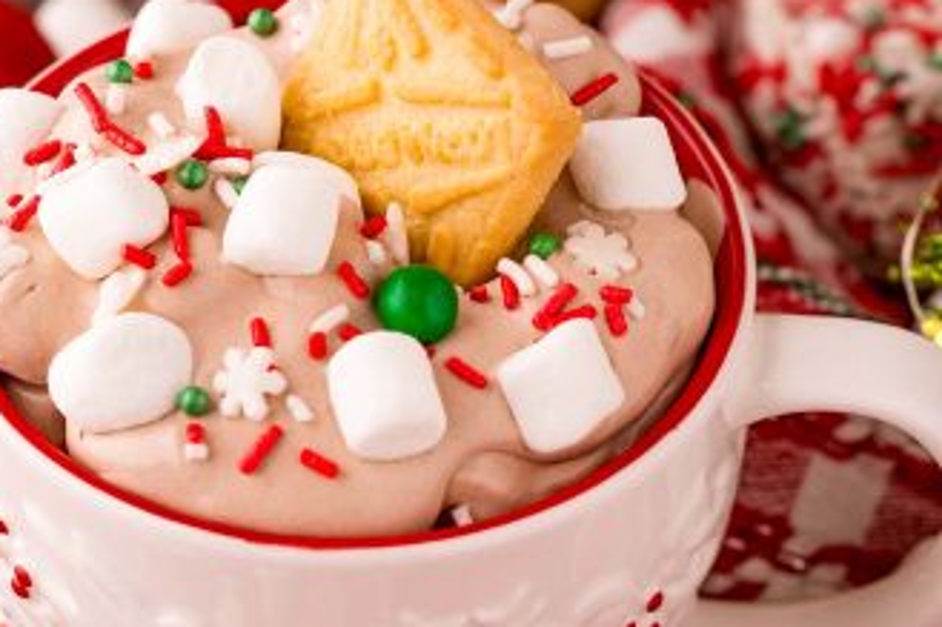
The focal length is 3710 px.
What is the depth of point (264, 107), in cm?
47.6
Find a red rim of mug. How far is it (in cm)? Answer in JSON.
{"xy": [645, 442], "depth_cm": 46.1}
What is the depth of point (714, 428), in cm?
47.0
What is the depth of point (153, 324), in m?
0.452
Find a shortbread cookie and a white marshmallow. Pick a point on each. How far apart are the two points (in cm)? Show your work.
Shortbread cookie: pixel (430, 107), depth ~ 47.2 cm
White marshmallow: pixel (121, 373), depth ~ 44.9 cm
Difference across the image ~ 5.0 cm
Depth difference = 47.2 - 44.9 = 2.3 cm
Distance = sqrt(difference across the image**2 + depth difference**2) = sqrt(5.0**2 + 2.3**2) = 5.5 cm
